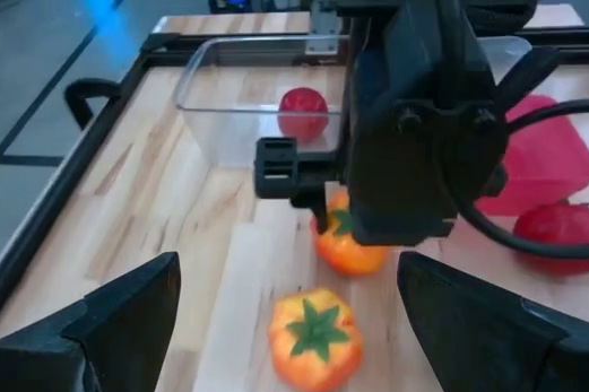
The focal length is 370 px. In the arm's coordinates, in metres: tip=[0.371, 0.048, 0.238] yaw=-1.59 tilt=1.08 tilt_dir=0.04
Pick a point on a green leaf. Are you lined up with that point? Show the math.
Green leaf: pixel (340, 214)
Where the gripper would land if lowered vertically: below the picture
Error right in the picture ≈ 0.051 m
Error up in the picture ≈ 0.165 m
Picture right, in the arm's axes = (cos(yaw), sin(yaw)) = (cos(-1.59), sin(-1.59)) = (-0.019, -1.000)
Picture up, in the arm's axes = (-sin(yaw), cos(yaw)) = (1.000, -0.019)
Move = error right × picture right + error up × picture up = 0.051 × (-0.019, -1.000) + 0.165 × (1.000, -0.019) = (0.164, -0.054) m
Goal = tip + move = (0.371, 0.048) + (0.164, -0.054) = (0.535, -0.006) m
Distance to move = √(0.164² + (-0.054)²) = 0.173 m
Lined up (within 0.02 m)? 0.173 ≥ 0.02, so no
